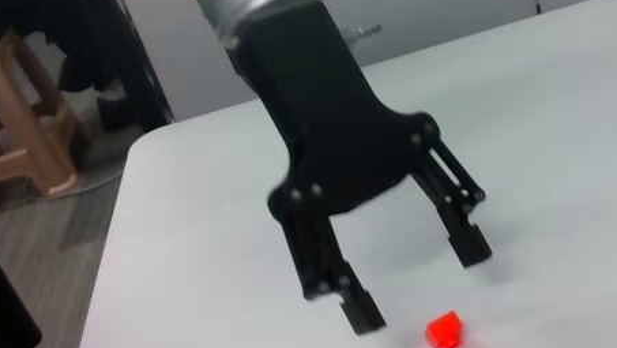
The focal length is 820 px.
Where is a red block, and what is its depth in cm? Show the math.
Location: (446, 332)
Endpoints: (429, 343), (463, 326)
Size in the image = sqrt((463 - 429)^2 + (343 - 326)^2) = 38 px
Actual size ≈ 1.9 cm
Distance = focal length * actual size / size in the image = 820 * 1.9 / 38 = 41.0 cm
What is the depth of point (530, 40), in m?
0.664
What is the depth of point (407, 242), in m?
0.482
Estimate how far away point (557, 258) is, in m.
0.437
